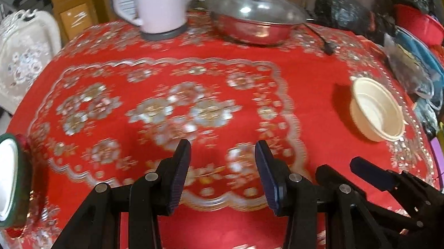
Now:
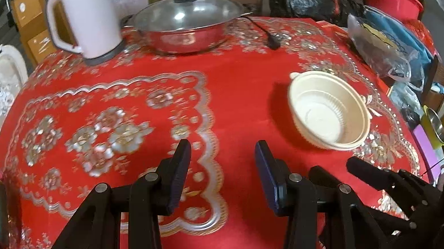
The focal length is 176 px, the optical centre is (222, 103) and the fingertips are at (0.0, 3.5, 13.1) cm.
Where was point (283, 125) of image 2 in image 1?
[345, 119]
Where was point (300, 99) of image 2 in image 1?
[359, 98]
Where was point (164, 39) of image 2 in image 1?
[239, 26]
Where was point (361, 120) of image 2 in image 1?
[398, 122]
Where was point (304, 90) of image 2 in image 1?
[360, 92]
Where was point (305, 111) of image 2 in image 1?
[364, 108]
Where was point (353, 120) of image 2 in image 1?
[391, 122]
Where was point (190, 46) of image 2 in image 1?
[262, 39]
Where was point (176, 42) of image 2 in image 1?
[250, 32]
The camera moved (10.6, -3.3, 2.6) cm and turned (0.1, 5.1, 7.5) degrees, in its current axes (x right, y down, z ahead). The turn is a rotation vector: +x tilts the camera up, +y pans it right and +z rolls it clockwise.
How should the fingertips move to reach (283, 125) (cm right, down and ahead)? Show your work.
Same point in image 1: (345, 119)
Lens distortion: too large to triangulate
Depth by eye ≈ 25.2 cm
Right of the camera ≈ 9.3 cm
Down from the camera ≈ 3.4 cm
Offset = (right, down, depth) - fingertips = (9.3, 3.4, 25.2) - (0.0, 3.5, 13.1) = (9.3, -0.1, 12.1) cm
Would closing now pinch that exact spot? no
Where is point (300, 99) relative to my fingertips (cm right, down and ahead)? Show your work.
Same point in image 1: (359, 98)
Lens distortion: too large to triangulate
Depth by eye ≈ 27.0 cm
Right of the camera ≈ 13.0 cm
Down from the camera ≈ -0.7 cm
Offset = (right, down, depth) - fingertips = (13.0, -0.7, 27.0) - (0.0, 3.5, 13.1) = (13.0, -4.2, 13.9) cm
Would closing now pinch that exact spot? no
